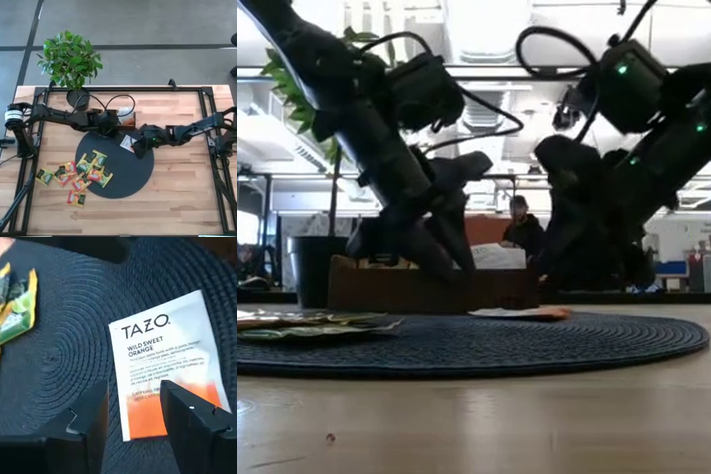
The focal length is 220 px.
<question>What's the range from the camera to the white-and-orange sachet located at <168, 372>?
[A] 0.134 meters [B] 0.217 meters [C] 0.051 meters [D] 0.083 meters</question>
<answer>A</answer>
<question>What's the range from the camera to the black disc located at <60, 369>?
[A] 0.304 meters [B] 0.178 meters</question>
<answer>B</answer>
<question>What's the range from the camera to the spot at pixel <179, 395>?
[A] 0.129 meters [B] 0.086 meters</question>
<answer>B</answer>
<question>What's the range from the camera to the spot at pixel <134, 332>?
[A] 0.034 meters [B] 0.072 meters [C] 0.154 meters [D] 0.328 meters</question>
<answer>C</answer>
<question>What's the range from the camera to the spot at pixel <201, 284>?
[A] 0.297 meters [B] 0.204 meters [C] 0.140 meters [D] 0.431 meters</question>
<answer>C</answer>
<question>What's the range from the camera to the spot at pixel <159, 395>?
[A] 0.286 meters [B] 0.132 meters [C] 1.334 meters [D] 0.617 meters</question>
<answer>B</answer>
